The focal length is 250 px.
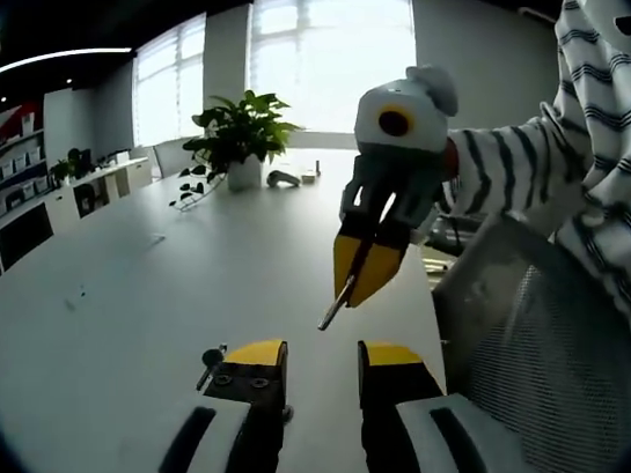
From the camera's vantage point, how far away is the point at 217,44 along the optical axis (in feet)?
6.575

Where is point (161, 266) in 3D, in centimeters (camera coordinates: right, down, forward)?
(-29.4, 5.8, 40.0)

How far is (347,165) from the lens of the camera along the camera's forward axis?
1.237 meters

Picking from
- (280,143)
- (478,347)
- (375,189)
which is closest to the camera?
(375,189)

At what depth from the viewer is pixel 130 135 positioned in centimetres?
292.9

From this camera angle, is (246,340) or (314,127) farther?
(314,127)

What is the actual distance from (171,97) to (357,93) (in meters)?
2.504

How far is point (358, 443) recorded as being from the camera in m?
0.156

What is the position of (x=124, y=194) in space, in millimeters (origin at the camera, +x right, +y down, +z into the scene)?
(-2433, -524, 2391)

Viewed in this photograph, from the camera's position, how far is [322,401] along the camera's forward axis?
19.9 centimetres

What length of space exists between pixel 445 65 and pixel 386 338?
2.482 metres

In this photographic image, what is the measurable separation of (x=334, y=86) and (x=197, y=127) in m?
1.795

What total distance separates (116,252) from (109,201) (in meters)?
3.201

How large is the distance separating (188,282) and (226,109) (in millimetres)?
629

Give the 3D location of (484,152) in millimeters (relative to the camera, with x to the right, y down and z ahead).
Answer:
(188, -94, 213)

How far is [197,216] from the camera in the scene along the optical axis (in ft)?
2.017

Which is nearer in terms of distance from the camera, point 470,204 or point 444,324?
point 470,204

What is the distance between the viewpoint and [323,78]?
6.868 ft

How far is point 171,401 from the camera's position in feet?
0.583

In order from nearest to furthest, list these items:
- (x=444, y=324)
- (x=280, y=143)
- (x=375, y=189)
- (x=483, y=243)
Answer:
(x=375, y=189), (x=483, y=243), (x=444, y=324), (x=280, y=143)

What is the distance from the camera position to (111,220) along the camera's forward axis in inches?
24.10

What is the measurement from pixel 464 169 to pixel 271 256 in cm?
34.5

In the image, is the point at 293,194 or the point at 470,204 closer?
the point at 470,204
